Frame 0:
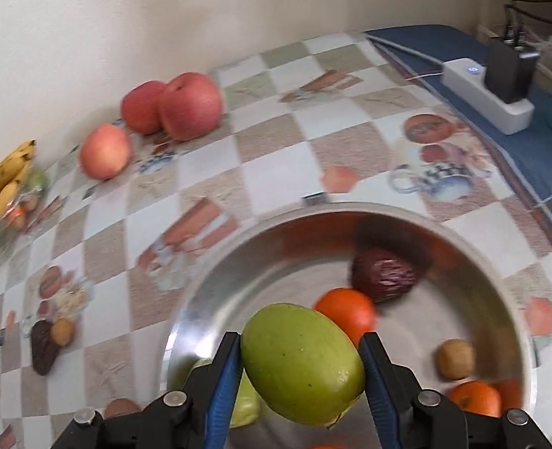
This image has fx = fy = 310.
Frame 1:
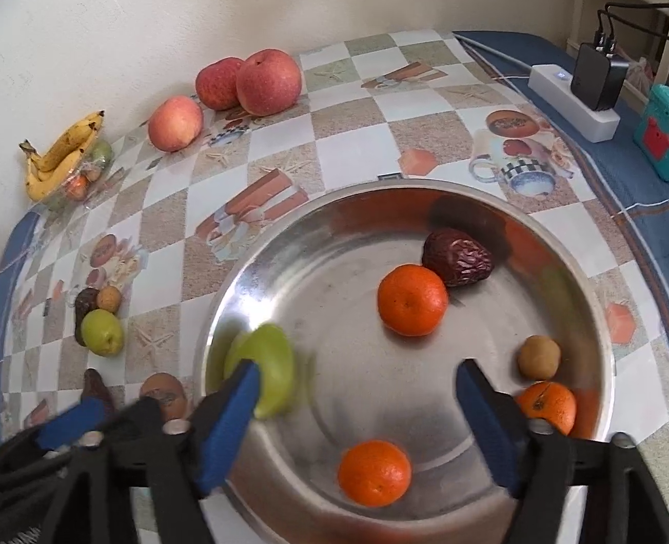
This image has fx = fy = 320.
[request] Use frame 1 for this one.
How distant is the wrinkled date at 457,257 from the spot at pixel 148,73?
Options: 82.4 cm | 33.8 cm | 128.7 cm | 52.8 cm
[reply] 52.8 cm
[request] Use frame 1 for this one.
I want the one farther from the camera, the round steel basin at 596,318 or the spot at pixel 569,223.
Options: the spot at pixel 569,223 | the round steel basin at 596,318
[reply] the spot at pixel 569,223
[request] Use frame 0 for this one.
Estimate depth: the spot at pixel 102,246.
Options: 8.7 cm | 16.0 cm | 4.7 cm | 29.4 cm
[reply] 29.4 cm
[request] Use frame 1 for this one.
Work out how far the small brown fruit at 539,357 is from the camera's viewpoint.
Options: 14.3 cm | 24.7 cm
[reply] 14.3 cm
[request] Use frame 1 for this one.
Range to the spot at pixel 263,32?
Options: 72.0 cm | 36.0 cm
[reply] 36.0 cm
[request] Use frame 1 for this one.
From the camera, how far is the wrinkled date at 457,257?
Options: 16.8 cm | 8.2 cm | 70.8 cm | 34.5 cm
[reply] 16.8 cm
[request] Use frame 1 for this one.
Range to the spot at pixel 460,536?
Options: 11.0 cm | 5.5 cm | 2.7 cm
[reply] 11.0 cm
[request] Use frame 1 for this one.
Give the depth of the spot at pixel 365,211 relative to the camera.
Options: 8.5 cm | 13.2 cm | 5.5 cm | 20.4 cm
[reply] 20.4 cm
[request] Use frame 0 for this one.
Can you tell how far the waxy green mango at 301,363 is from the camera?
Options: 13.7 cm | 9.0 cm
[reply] 9.0 cm
